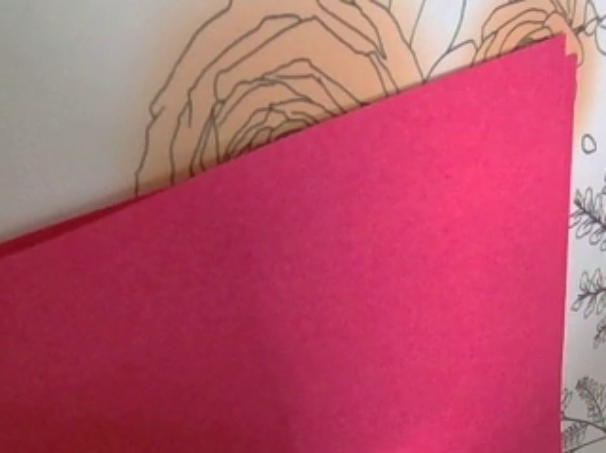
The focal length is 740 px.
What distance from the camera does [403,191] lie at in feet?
0.311

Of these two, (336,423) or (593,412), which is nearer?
(336,423)

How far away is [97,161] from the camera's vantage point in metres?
0.069

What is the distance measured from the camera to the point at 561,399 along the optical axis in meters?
0.134

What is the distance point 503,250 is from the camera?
111mm

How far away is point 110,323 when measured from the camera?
7.2 centimetres

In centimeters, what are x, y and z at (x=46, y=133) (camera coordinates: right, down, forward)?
(-2.3, -0.8, 6.5)

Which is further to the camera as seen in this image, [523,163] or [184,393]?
[523,163]

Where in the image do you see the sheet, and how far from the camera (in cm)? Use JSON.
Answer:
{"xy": [291, 335], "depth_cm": 8.8}

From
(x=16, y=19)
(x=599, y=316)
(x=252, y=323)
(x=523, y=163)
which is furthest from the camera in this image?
(x=599, y=316)

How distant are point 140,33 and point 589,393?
0.368ft

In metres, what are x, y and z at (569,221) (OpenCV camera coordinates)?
(0.043, -0.001, 0.122)

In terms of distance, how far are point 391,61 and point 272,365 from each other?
0.038m

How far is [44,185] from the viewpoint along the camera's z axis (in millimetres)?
66

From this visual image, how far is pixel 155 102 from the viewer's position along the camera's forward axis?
0.071m

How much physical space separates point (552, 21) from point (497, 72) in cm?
1.4

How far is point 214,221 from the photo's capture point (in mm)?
77

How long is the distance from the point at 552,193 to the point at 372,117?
1.64 inches
